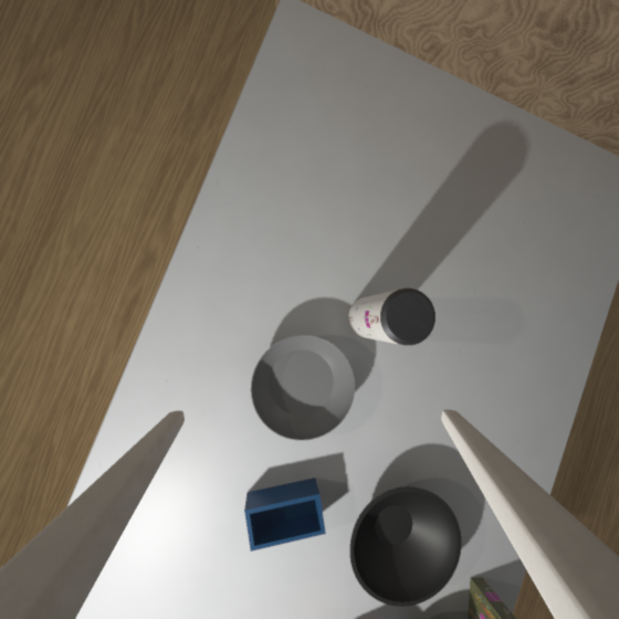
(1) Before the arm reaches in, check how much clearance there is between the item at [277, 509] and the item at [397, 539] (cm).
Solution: 2.9 cm.
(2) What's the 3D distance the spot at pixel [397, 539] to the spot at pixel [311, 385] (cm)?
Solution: 23.1 cm.
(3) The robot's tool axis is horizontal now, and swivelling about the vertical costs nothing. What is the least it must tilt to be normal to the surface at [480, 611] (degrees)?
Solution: 0°.
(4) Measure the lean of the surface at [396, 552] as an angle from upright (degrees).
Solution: 53°.
